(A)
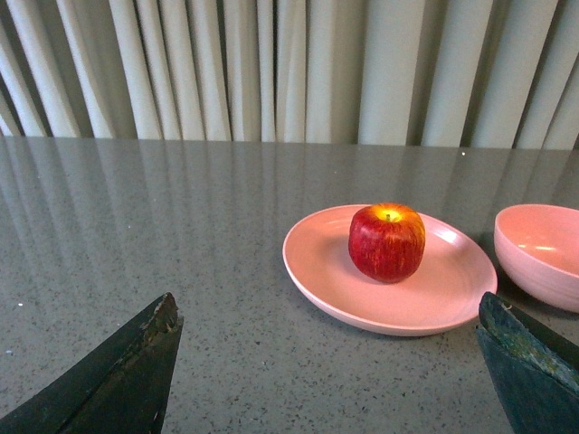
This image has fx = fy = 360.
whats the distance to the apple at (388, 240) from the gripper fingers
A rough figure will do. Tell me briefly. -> Around 21 centimeters, I'd say.
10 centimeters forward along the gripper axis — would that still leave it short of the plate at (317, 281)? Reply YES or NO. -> YES.
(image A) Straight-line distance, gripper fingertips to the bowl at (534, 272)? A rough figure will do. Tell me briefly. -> Estimated at 27 centimeters.
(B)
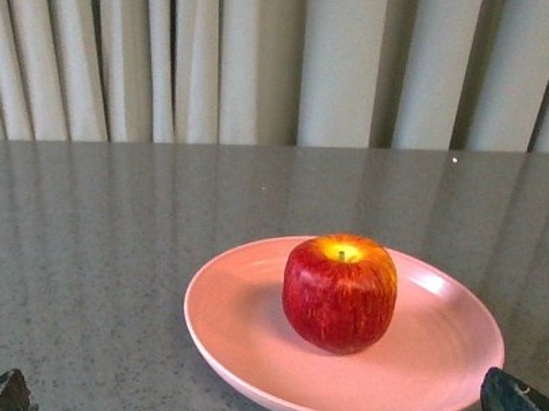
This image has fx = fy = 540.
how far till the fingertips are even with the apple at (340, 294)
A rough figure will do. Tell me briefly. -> Roughly 18 centimeters.
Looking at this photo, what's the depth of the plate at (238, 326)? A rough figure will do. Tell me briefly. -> Its depth is about 36 centimeters.
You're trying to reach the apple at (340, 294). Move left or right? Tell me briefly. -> That's right.
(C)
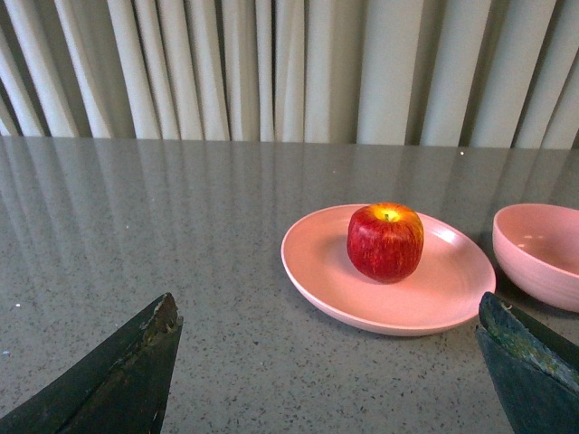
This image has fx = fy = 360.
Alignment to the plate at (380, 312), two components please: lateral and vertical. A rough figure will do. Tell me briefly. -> 7 centimeters to the right and 15 centimeters down.
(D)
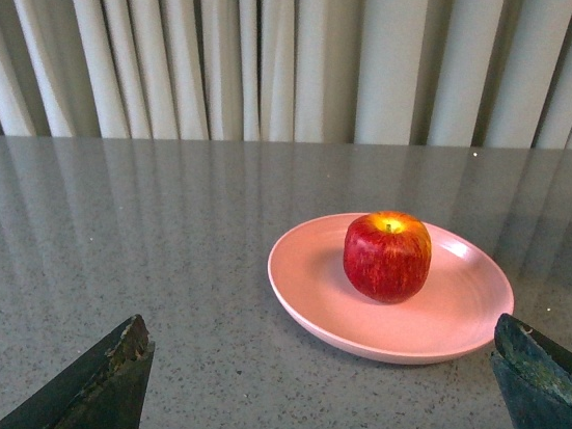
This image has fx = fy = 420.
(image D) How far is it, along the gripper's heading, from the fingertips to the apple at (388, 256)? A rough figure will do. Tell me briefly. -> I'd say 17 centimeters.
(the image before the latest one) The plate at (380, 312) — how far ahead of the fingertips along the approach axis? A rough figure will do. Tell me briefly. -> 15 centimeters.
